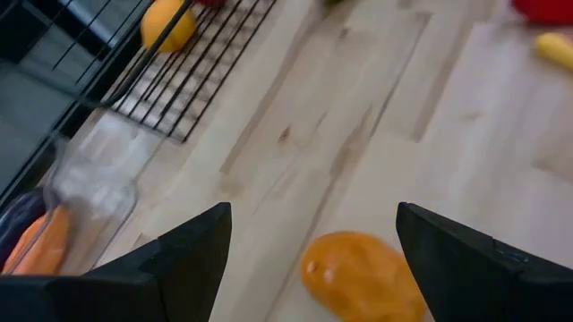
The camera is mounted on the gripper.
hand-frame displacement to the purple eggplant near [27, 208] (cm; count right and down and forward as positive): (-29.5, 9.7, 17.9)
